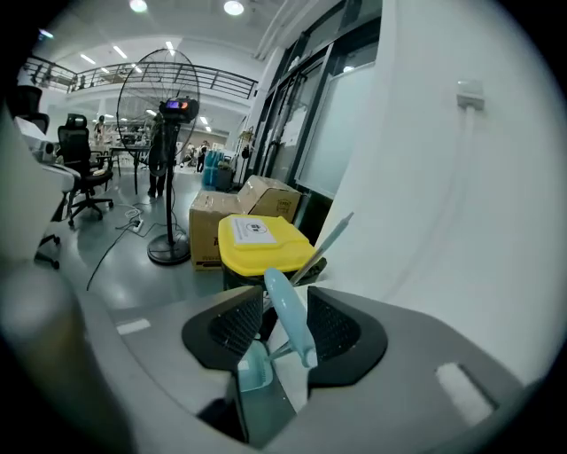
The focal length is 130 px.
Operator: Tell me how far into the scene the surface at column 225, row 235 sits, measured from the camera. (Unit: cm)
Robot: About 46.4 cm from the camera.
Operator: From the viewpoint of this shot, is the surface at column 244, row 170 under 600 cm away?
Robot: Yes
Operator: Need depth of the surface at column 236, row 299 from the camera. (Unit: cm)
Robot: 7.9 cm or so.
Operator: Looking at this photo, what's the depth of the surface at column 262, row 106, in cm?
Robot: About 268.4 cm from the camera.
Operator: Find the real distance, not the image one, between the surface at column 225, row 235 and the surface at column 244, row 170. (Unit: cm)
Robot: Around 291.4 cm, point to point.
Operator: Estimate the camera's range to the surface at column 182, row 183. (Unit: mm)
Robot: Depth: 2610 mm.
